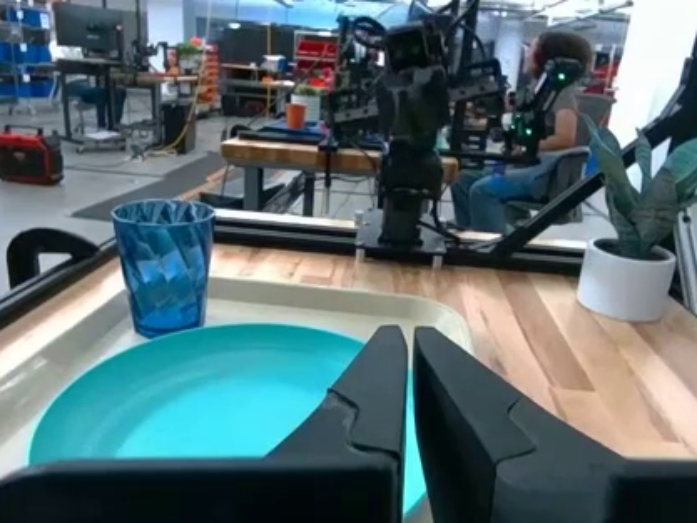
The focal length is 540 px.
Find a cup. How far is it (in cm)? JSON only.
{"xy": [164, 264], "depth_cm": 47.1}
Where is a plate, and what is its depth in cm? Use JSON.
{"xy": [203, 398], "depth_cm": 40.1}
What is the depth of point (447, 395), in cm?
7.5
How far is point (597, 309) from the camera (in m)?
0.640
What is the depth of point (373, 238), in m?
0.769
